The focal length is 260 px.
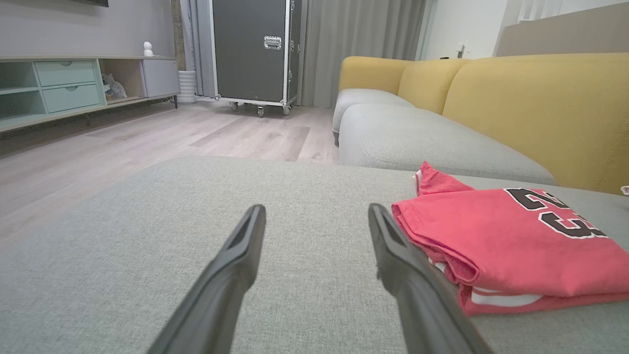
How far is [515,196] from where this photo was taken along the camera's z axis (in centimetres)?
30.1

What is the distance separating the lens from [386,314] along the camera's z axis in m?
0.197

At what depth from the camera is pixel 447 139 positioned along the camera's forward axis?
2.683 feet

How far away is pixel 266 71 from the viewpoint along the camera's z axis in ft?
8.398

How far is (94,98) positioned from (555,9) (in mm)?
2983

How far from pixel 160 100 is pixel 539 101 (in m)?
3.311

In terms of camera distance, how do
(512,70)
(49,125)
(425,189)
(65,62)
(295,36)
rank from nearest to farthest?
(425,189) < (512,70) < (65,62) < (49,125) < (295,36)

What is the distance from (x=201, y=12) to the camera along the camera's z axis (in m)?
3.357

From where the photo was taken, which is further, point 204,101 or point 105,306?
point 204,101

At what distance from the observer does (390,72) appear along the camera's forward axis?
269.8cm

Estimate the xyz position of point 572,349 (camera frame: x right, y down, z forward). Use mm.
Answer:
(193, 129, 177)

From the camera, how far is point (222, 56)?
253.2cm

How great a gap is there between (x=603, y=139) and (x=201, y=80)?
157.57 inches

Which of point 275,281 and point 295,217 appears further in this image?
point 295,217

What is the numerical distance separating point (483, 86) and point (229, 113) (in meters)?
2.282

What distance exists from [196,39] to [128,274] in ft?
12.934

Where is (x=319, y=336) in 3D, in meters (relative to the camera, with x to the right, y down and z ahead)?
(0.003, 0.114, 0.180)

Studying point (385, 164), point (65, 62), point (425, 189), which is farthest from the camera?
point (65, 62)

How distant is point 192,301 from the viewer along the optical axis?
2.40 inches

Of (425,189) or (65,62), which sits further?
(65,62)

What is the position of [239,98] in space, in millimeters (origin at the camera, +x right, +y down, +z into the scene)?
(-752, -789, 2669)

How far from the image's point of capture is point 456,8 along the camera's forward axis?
2.354m

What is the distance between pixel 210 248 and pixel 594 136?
3.069ft
